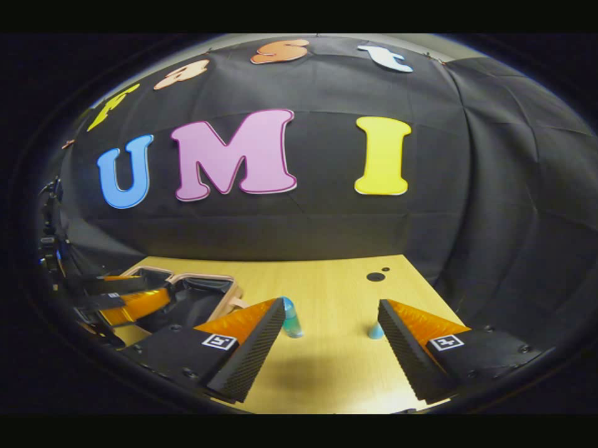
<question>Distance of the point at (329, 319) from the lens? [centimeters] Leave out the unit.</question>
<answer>40.5</answer>
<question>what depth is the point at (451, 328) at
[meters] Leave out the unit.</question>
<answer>0.072</answer>
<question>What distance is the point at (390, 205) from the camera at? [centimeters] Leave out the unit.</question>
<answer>57.7</answer>
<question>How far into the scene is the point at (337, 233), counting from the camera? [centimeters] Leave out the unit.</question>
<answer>62.1</answer>
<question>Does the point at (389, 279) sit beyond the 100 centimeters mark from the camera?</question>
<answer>No</answer>
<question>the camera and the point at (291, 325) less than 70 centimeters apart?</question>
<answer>Yes</answer>
